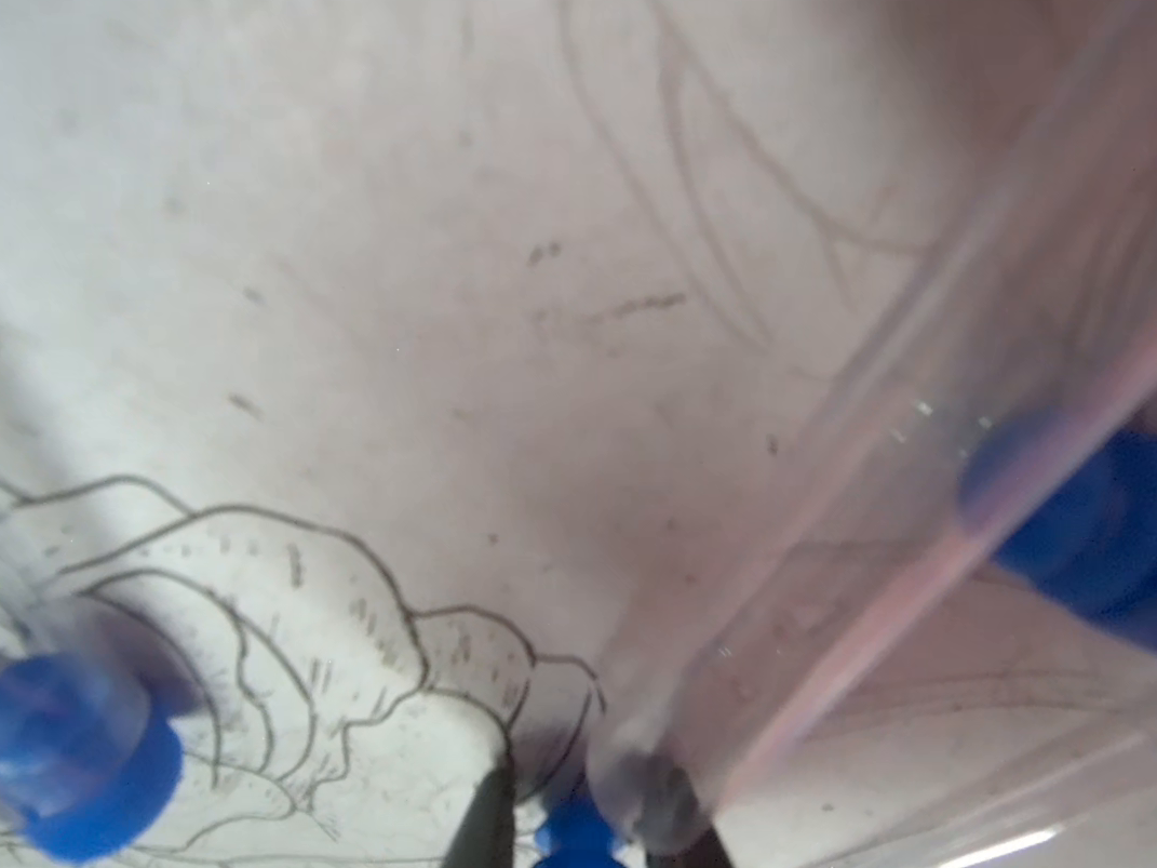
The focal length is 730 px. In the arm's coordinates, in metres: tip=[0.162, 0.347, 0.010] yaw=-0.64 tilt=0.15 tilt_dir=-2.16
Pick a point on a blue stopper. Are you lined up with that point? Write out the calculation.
Blue stopper: pixel (89, 783)
Spot straight below the gripper: (591, 809)
Offset right in the picture ≈ -0.052 m
Offset up in the picture ≈ 0.023 m
Picture right, in the arm's axes = (cos(yaw), sin(yaw)) = (cos(-0.64), sin(-0.64)) = (0.802, -0.597)
Picture up, in the arm's axes = (-sin(yaw), cos(yaw)) = (0.597, 0.802)
Move = offset right × picture right + offset up × picture up = -0.052 × (0.802, -0.597) + 0.023 × (0.597, 0.802) = (-0.028, 0.049) m
Goal = tip + move = (0.162, 0.347) + (-0.028, 0.049) = (0.134, 0.396) m
Length of the move = √((-0.028)² + 0.049²) = 0.056 m
Lined up (within 0.02 m)? 0.056 ≥ 0.02, so no
